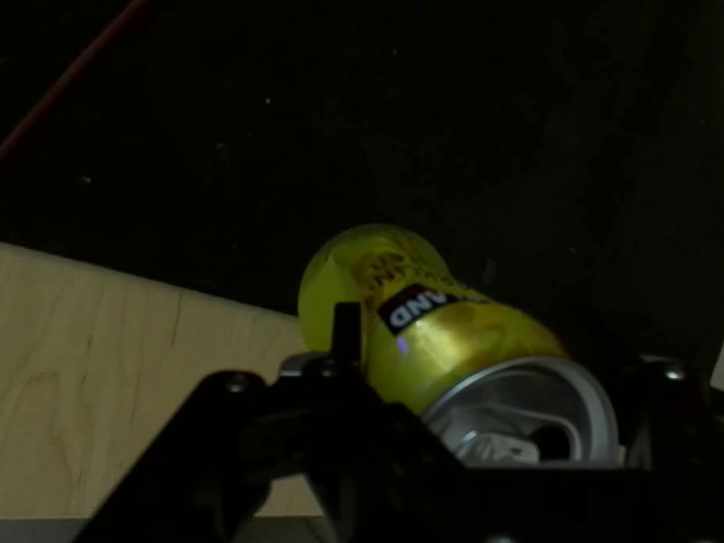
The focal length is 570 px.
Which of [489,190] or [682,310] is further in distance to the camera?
[682,310]

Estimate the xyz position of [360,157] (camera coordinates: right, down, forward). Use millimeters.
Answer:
(-1, -61, 306)

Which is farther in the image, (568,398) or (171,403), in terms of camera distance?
(171,403)

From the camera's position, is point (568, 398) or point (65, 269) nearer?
point (568, 398)

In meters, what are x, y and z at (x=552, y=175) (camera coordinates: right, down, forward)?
(0.125, -0.063, 0.377)

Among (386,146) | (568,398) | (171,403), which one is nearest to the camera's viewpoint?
(568,398)

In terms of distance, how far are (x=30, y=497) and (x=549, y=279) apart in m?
0.325

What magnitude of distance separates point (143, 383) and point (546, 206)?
268mm

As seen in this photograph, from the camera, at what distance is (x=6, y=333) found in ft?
0.792

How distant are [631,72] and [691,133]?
85 millimetres

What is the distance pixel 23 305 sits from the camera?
0.796 ft

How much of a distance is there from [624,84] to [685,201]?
0.394 feet

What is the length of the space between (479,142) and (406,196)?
6.0 cm

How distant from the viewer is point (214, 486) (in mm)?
91

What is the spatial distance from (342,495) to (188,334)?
0.631 feet

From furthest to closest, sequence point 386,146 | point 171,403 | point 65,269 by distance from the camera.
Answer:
point 386,146 → point 171,403 → point 65,269

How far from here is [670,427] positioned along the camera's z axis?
0.097 metres

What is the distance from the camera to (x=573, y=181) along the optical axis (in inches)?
15.28

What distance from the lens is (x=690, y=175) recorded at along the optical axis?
0.447m

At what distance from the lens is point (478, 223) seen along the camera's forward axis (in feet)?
1.169

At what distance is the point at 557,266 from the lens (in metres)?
0.398

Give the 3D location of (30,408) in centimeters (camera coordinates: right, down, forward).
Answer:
(-14.5, 6.0, 25.2)

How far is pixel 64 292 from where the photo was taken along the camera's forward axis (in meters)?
0.250
